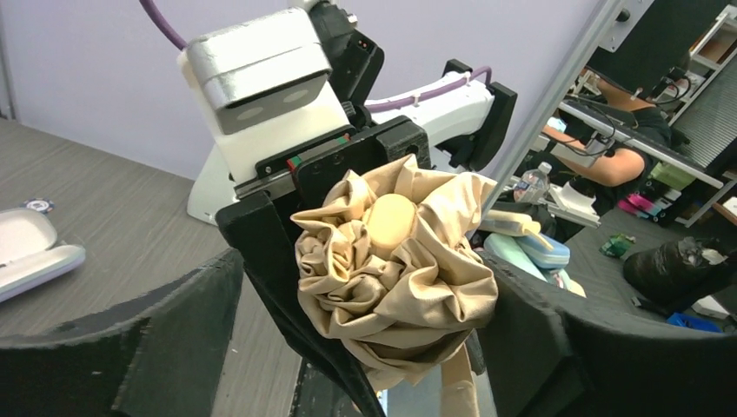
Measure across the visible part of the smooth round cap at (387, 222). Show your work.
Actual size ≈ 1.9 cm
Endpoints: (371, 240), (410, 200)
Size in pixels = sqrt((410 - 371)^2 + (240 - 200)^2) = 56 px
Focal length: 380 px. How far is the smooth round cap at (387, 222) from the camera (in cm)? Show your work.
Depth = focal length * actual size / size in pixels = 380 * 1.9 / 56 = 12.9 cm
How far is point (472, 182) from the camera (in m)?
0.119
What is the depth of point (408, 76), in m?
0.699
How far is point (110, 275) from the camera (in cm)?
55.6
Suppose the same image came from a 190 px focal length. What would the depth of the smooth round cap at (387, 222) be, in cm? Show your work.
Depth = focal length * actual size / size in pixels = 190 * 1.9 / 56 = 6.4 cm
